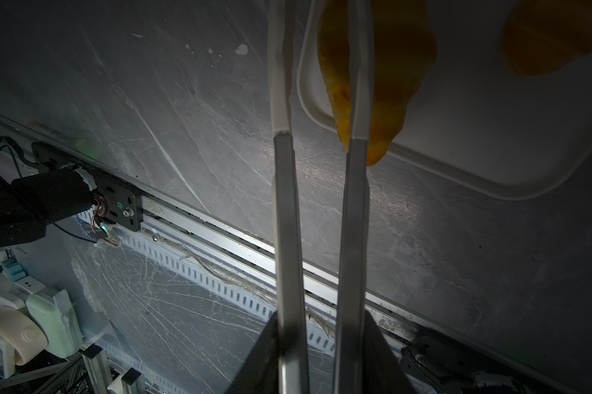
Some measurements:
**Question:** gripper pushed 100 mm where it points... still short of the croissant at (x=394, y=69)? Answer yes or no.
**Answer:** No.

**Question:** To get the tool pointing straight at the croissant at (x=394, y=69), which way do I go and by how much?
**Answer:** Move 43 mm right and 89 mm up.

